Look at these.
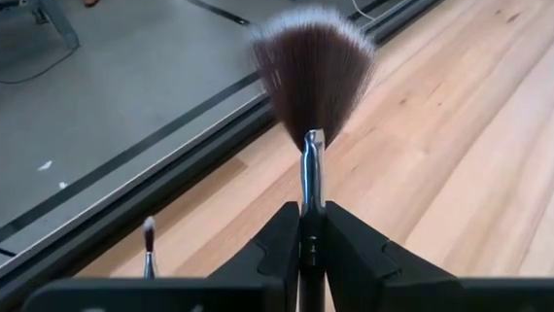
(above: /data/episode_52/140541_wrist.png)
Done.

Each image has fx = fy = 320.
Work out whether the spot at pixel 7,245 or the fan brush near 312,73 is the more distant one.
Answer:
the spot at pixel 7,245
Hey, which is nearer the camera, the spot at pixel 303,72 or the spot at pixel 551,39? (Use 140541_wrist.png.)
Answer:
the spot at pixel 303,72
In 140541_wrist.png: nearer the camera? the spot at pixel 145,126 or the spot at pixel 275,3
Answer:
the spot at pixel 145,126
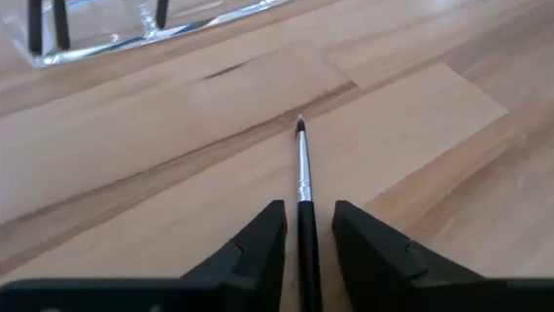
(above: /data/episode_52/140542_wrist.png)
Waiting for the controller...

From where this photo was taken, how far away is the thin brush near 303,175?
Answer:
0.12 meters
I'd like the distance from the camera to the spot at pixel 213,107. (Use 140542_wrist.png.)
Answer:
0.14 meters
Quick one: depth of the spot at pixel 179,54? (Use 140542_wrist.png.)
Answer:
0.15 meters
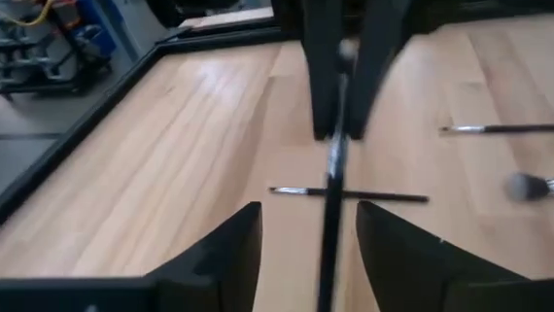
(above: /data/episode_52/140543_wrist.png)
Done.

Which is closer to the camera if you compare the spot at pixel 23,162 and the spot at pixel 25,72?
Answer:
the spot at pixel 23,162
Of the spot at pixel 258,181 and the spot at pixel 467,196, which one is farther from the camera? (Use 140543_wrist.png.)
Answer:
the spot at pixel 258,181
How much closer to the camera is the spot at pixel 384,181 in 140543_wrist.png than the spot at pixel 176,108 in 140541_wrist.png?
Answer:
1.30 meters
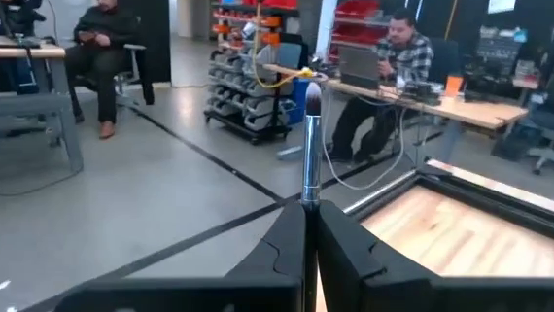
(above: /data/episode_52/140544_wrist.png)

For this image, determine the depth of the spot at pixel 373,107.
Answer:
2.43 meters
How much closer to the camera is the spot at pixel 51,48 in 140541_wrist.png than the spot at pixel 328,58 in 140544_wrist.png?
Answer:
0.50 meters
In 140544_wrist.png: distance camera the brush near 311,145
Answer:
0.10 meters
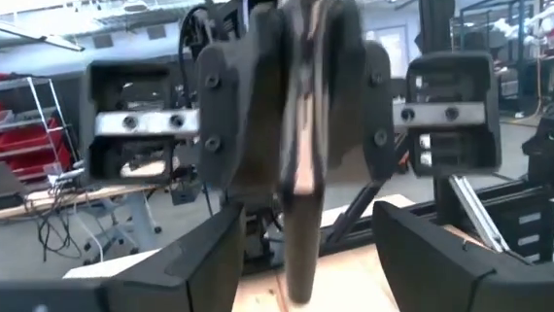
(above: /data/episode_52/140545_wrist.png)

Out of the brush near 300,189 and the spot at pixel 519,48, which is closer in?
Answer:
the brush near 300,189
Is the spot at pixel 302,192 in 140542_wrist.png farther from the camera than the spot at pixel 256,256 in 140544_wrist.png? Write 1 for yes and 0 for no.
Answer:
1
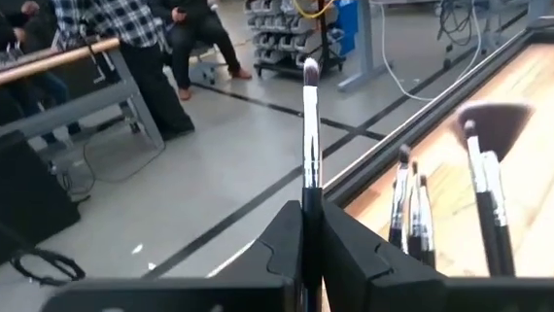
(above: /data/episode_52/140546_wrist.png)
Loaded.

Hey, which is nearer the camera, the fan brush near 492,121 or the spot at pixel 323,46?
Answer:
the fan brush near 492,121
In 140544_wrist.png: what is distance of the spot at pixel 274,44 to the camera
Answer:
2.64 meters
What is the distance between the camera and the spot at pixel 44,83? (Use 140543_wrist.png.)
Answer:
2.58 meters
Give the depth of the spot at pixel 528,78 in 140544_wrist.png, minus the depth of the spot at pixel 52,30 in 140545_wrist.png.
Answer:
-1.02 meters
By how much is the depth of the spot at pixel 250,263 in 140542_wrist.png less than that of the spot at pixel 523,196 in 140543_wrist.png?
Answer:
0.18 meters
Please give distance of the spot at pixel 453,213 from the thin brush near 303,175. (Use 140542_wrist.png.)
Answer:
0.06 meters
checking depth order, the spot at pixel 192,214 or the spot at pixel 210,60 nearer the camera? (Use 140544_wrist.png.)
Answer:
the spot at pixel 192,214
